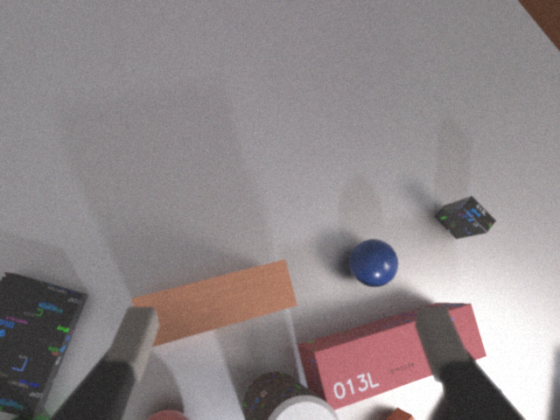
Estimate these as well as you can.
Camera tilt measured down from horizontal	73°
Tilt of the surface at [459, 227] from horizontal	90°
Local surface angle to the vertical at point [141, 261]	90°
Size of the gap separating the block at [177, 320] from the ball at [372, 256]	87 mm
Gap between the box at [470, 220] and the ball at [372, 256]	86 mm
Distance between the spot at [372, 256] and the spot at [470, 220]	127 mm
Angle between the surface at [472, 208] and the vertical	89°
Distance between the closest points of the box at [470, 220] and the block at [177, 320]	221 mm
